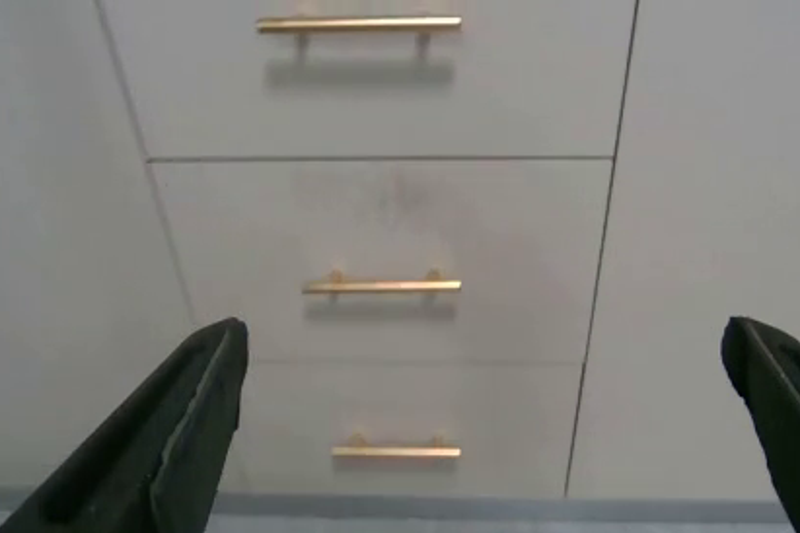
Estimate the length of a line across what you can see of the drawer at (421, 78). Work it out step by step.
True span ≈ 40.1 cm
Edges: (127, 78), (623, 78)
Span in pixels = 623 − 127 = 496 px
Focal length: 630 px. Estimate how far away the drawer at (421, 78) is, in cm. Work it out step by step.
Depth = focal length × true span ÷ span in pixels = 630 × 40.1 ÷ 496 = 50.9 cm
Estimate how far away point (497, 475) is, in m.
0.827
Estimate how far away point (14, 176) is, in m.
0.563
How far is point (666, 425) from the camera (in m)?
0.764
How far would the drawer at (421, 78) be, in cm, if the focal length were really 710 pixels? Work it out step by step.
Depth = focal length × true span ÷ span in pixels = 710 × 40.1 ÷ 496 = 57.4 cm
